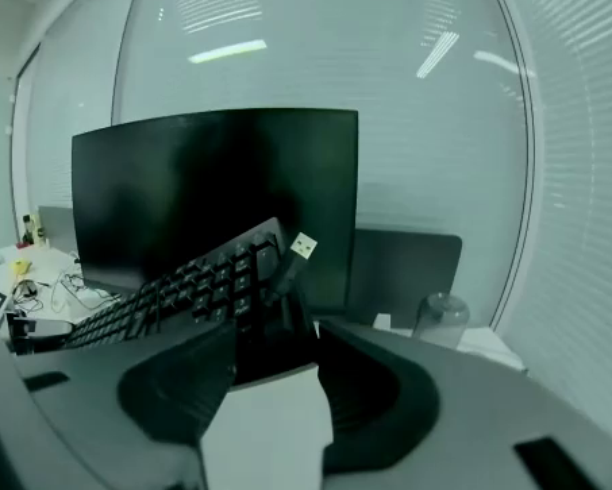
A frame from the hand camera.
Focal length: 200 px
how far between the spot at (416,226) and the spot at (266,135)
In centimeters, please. 38 centimeters
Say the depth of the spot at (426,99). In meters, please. 0.36 meters
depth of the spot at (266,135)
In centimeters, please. 30 centimeters
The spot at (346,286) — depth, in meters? 0.38 meters
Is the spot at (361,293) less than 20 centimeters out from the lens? No
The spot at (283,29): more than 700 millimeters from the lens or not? No
